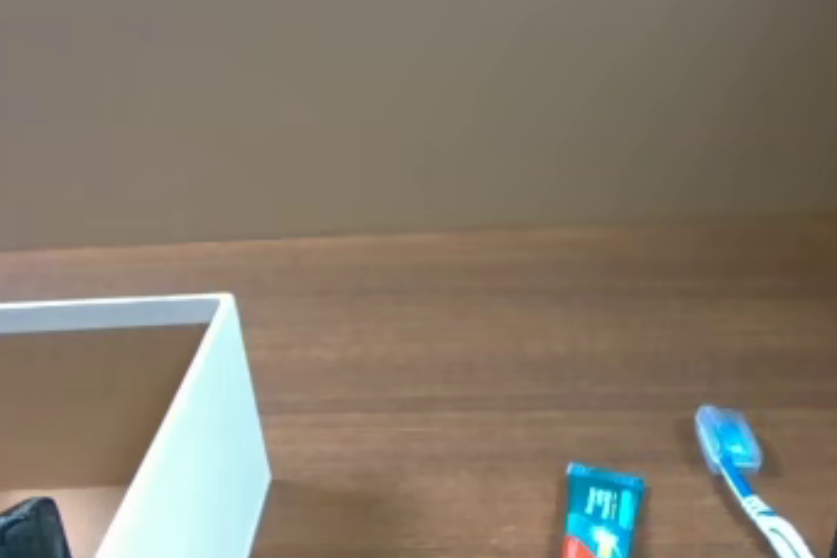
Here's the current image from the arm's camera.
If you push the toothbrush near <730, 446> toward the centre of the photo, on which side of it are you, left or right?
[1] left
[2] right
2
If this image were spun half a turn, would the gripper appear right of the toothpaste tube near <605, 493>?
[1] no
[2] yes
2
